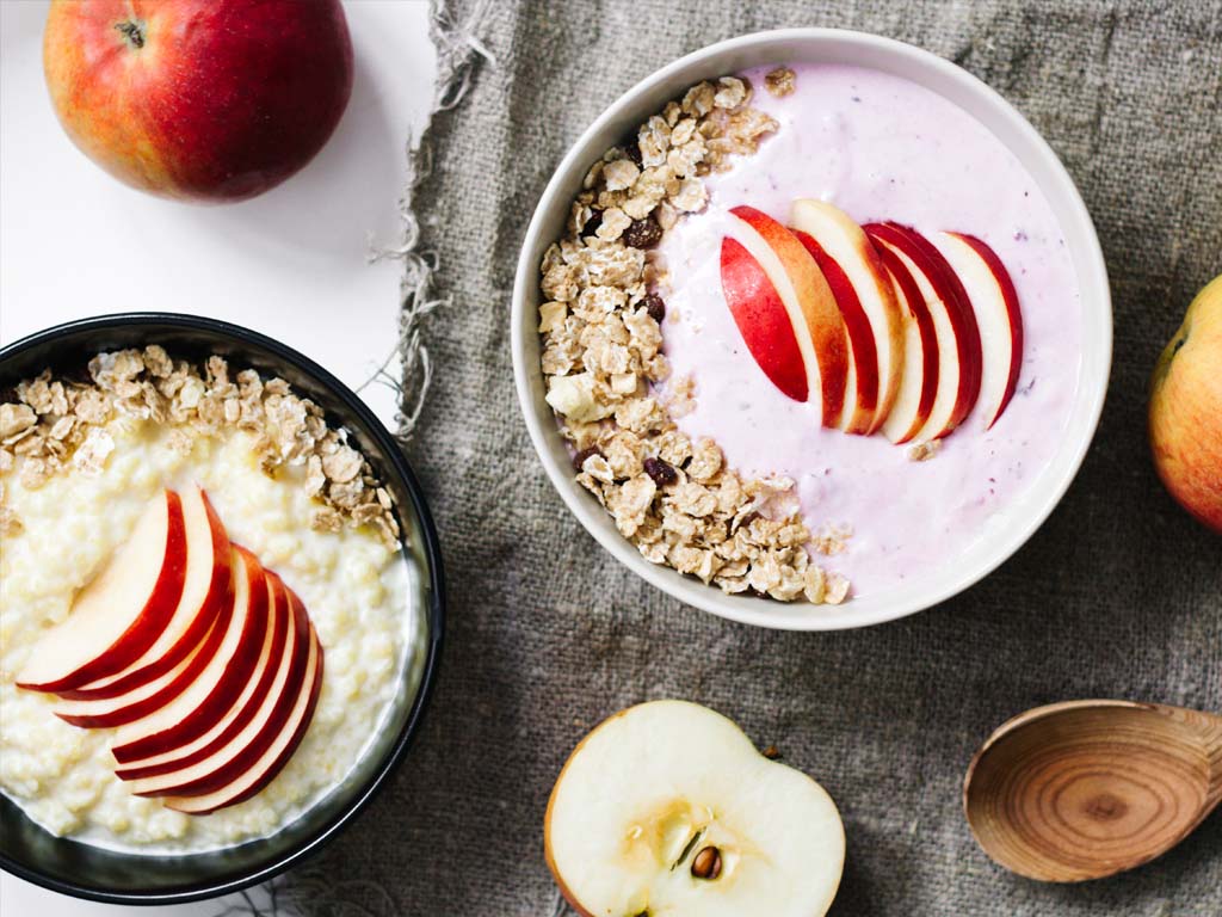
Estimate the camera's range to the pink yogurt. Give it in inches. Number only.
18.4
How far into the scene is pixel column 181, row 19, counting from the camera? Give it in inches. Number only.
18.7
Depth of the white ceramic bowl at column 961, row 97 from the viewer? Give it in inches. Number only.
18.4
distance camera the granola at column 634, row 361
Give it in inches. Number only.
18.5
